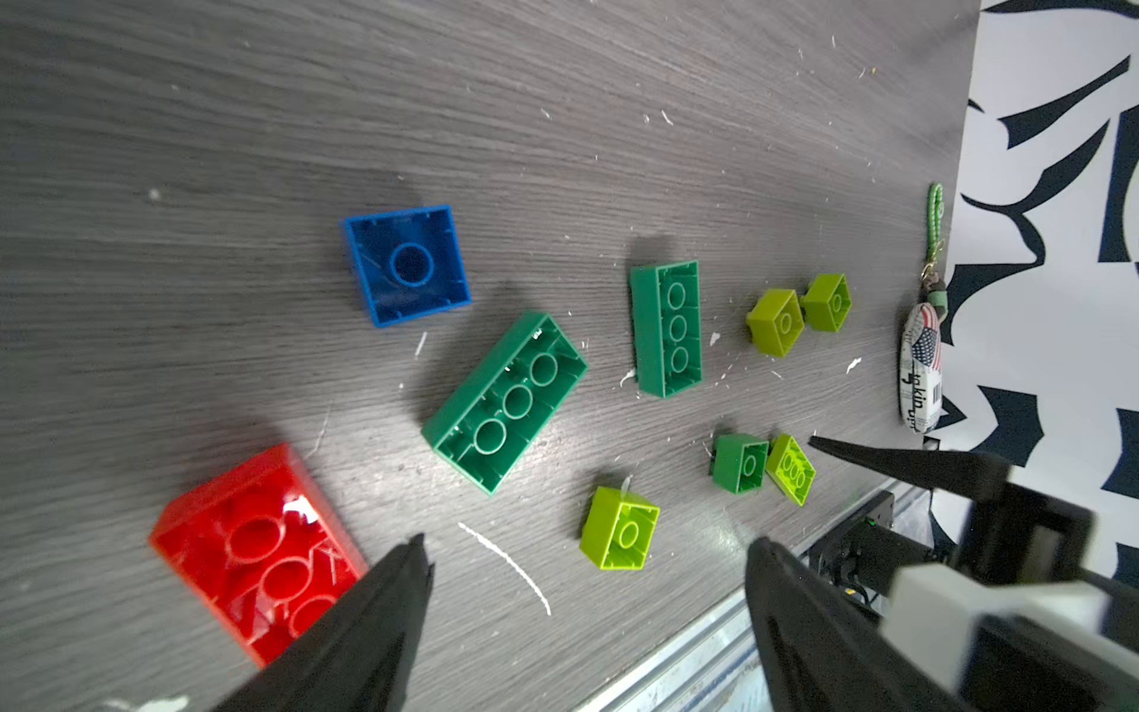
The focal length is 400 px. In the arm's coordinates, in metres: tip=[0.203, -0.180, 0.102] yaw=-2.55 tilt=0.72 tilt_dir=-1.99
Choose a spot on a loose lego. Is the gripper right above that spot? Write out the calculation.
Loose lego: pixel (506, 400)
Going straight down, the gripper lands at: (473, 471)
Offset right in the image ≈ 0.017 m
Offset up in the image ≈ 0.022 m
Image right, in the arm's axes = (cos(yaw), sin(yaw)) = (cos(-2.55), sin(-2.55)) = (-0.830, -0.558)
Image up, in the arm's axes = (-sin(yaw), cos(yaw)) = (0.558, -0.830)
Move = offset right * image right + offset up * image up = 0.017 * (-0.830, -0.558) + 0.022 * (0.558, -0.830) = (-0.002, -0.028) m
Target = tip + move = (0.203, -0.180) + (-0.002, -0.028) = (0.201, -0.208) m
Length of the move = sqrt((-0.002)^2 + (-0.028)^2) = 0.028 m
Lined up (within 0.02 m)? 0.028 >= 0.02, so no
